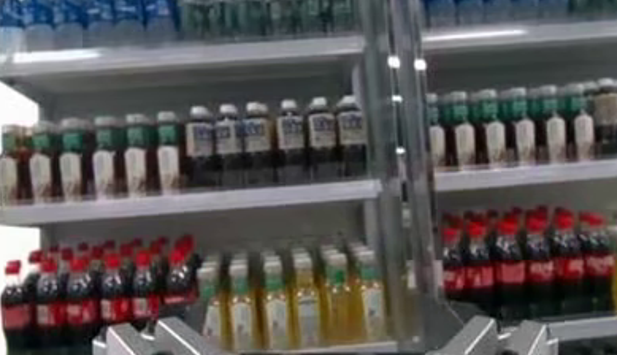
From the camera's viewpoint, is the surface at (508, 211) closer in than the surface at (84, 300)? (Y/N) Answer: N.
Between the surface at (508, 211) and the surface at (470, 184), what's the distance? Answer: 0.31 metres.
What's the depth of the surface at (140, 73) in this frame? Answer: 1.27 metres.
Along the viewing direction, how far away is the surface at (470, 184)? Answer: 1.24 metres.
